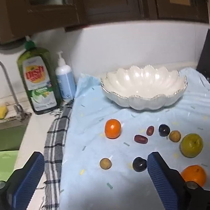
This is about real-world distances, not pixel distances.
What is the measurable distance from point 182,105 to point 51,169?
16.09 inches

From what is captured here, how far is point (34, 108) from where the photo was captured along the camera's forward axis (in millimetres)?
502

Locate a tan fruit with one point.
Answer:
[105, 163]

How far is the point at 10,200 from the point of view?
5.7 cm

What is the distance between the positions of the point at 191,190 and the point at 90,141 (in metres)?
0.308

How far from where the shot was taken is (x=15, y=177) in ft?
0.239

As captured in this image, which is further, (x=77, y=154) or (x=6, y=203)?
(x=77, y=154)

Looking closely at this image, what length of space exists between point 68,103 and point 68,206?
37.1 centimetres

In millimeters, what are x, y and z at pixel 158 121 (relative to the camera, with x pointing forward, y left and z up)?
(397, -141, -42)

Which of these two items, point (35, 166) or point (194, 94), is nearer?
point (35, 166)

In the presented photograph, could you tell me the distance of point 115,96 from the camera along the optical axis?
42.2 centimetres

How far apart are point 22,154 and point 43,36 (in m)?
0.410

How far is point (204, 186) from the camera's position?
0.208 meters

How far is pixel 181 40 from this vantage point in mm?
619

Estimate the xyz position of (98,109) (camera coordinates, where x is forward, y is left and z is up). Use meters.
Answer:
(0.488, 0.020, -0.014)

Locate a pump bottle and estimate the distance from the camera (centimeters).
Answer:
(65, 78), 52.5 centimeters

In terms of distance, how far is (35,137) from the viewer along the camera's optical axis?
1.337 ft

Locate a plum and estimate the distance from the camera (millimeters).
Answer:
[139, 164], 269 millimeters

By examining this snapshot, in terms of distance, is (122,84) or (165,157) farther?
(122,84)

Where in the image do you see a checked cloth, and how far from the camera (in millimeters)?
(57, 142), 374 millimeters

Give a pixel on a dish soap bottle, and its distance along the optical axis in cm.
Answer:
(38,81), 46.4 cm

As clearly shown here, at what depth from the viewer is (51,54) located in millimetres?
543
